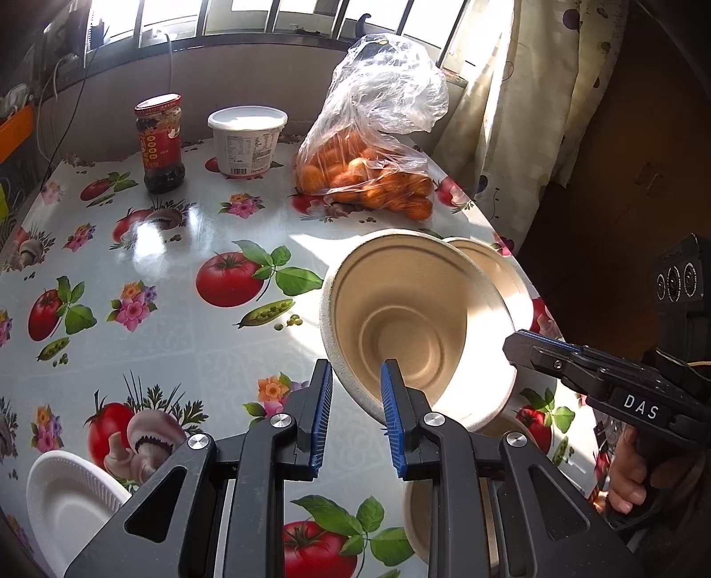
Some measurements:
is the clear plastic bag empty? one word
No
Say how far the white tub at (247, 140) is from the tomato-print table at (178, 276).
approx. 0.205m
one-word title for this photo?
Tabletop
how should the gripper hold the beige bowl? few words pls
Gently by the rim
